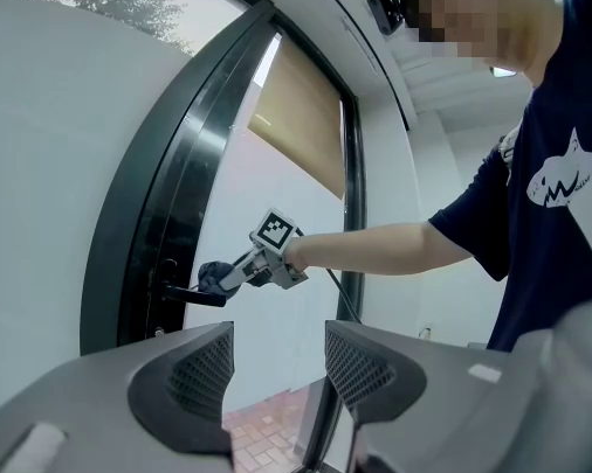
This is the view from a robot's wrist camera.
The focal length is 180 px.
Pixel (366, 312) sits 76 centimetres from the camera.
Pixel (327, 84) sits 86 centimetres from the camera.
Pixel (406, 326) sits 67 centimetres from the camera.
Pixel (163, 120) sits 24 centimetres from the camera.
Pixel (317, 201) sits 67 centimetres from the camera.
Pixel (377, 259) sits 29 centimetres from the camera.
